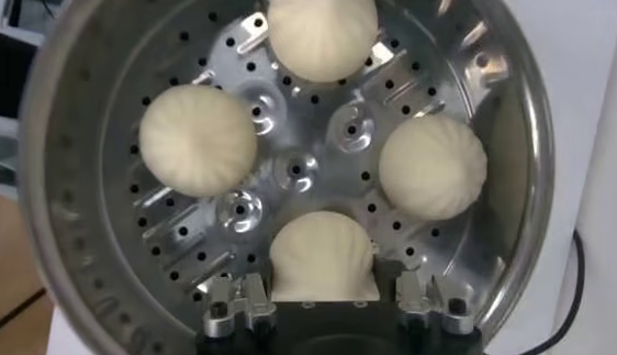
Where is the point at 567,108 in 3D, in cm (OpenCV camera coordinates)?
(31.1, -8.3, 43.1)

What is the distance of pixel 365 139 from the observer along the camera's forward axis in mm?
275

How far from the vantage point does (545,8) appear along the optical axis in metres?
0.425

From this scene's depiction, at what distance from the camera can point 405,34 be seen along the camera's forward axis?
0.879ft

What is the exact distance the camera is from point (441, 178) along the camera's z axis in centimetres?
23.7

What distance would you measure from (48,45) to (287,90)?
144 millimetres

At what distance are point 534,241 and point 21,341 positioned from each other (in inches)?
55.93

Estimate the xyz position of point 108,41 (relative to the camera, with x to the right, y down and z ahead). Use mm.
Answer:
(-125, -85, 225)

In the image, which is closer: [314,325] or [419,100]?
[314,325]

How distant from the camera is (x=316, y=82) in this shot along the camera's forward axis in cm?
27.0

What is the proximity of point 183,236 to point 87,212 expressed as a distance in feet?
0.215

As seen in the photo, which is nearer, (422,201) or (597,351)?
(422,201)

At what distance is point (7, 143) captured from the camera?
865 mm

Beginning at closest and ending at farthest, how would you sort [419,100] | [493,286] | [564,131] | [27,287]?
[493,286] → [419,100] → [564,131] → [27,287]

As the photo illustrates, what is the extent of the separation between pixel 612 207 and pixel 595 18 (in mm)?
224

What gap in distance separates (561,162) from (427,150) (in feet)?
0.978

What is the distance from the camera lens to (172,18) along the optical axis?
253mm

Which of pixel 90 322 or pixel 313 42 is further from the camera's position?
pixel 313 42

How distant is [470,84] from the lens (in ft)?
0.823

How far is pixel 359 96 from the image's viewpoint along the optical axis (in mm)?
272

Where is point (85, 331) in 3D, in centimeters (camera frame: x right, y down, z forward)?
(-12.1, 8.3, 19.2)

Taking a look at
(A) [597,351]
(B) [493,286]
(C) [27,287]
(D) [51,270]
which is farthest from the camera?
(C) [27,287]

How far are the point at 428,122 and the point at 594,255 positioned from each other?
32.7cm
